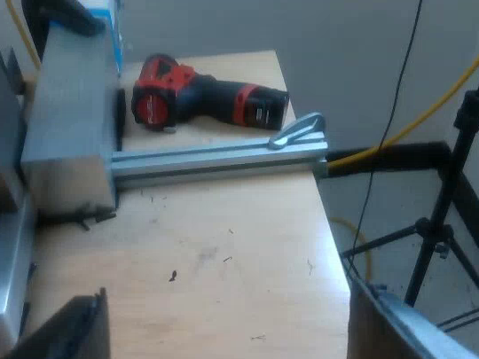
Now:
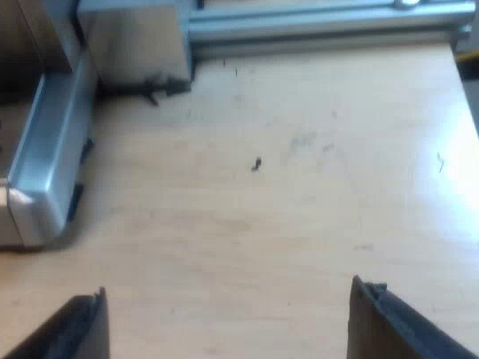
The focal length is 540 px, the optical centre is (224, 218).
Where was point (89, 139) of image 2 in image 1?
[32, 263]
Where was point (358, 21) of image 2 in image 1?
[244, 159]
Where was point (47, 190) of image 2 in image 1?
[4, 312]
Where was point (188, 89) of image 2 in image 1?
[113, 215]
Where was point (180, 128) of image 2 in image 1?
[108, 249]
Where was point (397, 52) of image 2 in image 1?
[275, 181]
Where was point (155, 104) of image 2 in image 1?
[87, 229]
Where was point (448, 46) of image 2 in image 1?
[311, 174]
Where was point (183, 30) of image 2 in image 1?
[107, 168]
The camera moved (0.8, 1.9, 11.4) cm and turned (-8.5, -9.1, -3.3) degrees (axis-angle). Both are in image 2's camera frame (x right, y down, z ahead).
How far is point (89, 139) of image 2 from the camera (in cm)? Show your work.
In image 1: (32, 263)
Lens distortion: small
Corrected for the turn = (32, 263) rotated by (8.5, 9.1, 3.3) degrees = (124, 174)
Parallax in x = 124 - 89 = 35 px
Pixels from centre = 124 - 224 = -100 px
Depth = (focal length · move right - pixels from centre · move ahead) / parallax = (540 · 0.8 - (-100) · 11.4) / 35 = (432 - (-1140)) / 35 = 1572 / 35 = 44.9 cm
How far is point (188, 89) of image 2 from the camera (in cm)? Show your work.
In image 1: (113, 215)
Lens distortion: small
Corrected for the turn = (113, 215) rotated by (8.5, 9.1, 3.3) degrees = (202, 131)
Parallax in y = 131 - 89 = 42 px
Pixels from centre = 131 - 218 = -87 px
Depth = (focal length · move down - pixels from centre · move ahead) / parallax = (540 · 1.9 - (-87) · 11.4) / 42 = (1026 - (-991.8)) / 42 = 2017.8 / 42 = 48.0 cm
